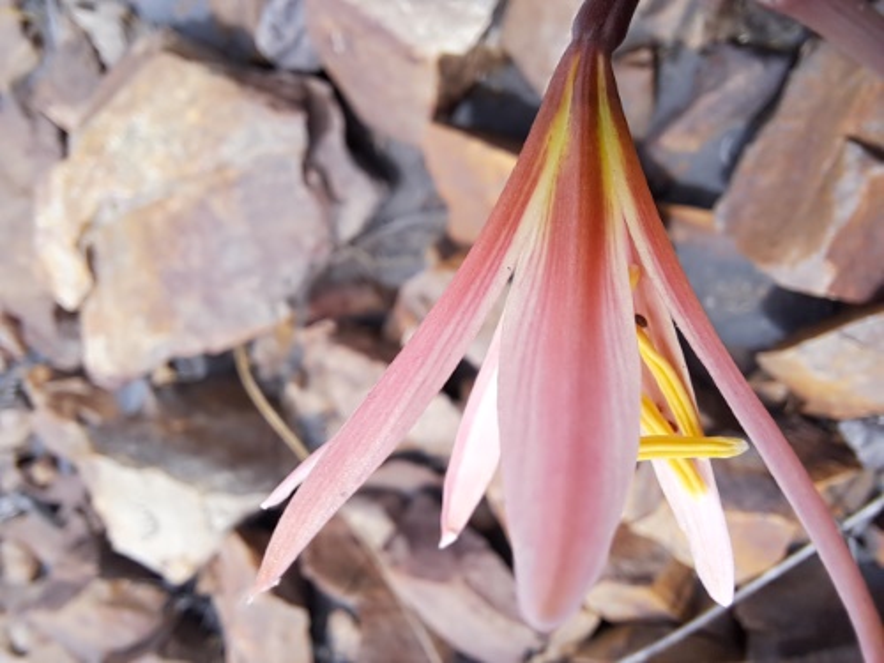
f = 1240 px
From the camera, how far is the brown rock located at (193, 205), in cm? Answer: ~20.0 centimeters
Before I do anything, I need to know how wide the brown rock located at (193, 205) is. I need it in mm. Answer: ~45 millimeters
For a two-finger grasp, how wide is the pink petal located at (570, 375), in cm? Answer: ~1.3 centimeters
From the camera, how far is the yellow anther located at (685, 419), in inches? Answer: ~5.3 inches
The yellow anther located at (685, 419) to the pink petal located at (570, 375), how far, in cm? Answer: ~2.3 centimeters
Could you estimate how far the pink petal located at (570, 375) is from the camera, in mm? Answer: ~117 millimeters
